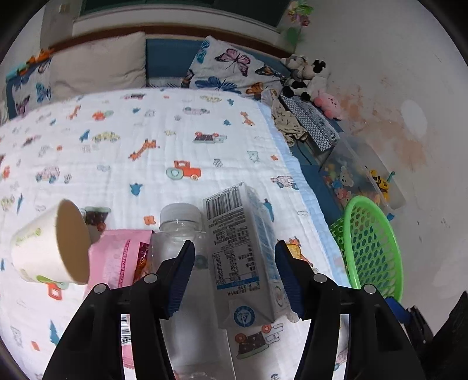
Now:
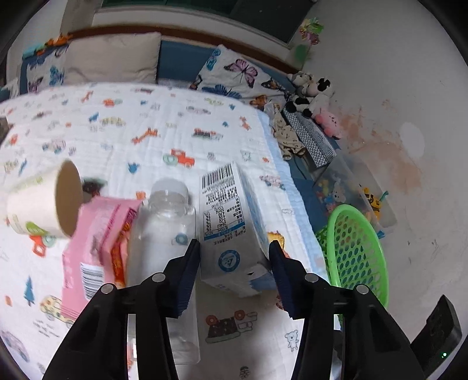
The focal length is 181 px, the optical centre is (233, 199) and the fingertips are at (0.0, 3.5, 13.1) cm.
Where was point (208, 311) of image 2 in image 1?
[237, 331]
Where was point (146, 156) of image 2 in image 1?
[148, 173]
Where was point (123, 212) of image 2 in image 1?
[135, 249]
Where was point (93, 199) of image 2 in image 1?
[101, 237]
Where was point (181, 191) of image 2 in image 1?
[192, 215]
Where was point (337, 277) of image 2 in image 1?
[355, 274]
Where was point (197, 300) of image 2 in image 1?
[222, 322]
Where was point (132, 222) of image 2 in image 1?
[146, 256]
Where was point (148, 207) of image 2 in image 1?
[160, 235]
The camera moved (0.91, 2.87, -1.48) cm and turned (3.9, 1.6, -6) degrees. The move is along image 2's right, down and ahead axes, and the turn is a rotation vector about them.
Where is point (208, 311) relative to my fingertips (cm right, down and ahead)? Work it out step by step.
Same point in image 1: (237, 331)
Lens distortion: too large to triangulate
Depth by eye ~ 14.7 cm
Right of the camera ~ -2.3 cm
Down from the camera ~ 10.7 cm
From the fingertips = (right, down, depth) - fingertips = (-2.3, 10.7, 14.7) - (0.0, 3.5, 13.1) = (-2.3, 7.2, 1.6) cm
Between the fingers? no
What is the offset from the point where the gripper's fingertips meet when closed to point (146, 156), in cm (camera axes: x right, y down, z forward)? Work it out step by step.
Same point in image 1: (148, 173)
Lens distortion: too large to triangulate
Depth by eye ~ 22.2 cm
Right of the camera ~ -11.8 cm
Down from the camera ~ -5.8 cm
From the fingertips = (right, down, depth) - fingertips = (-11.8, -5.8, 22.2) - (0.0, 3.5, 13.1) = (-11.8, -9.3, 9.1) cm
Between the fingers? no
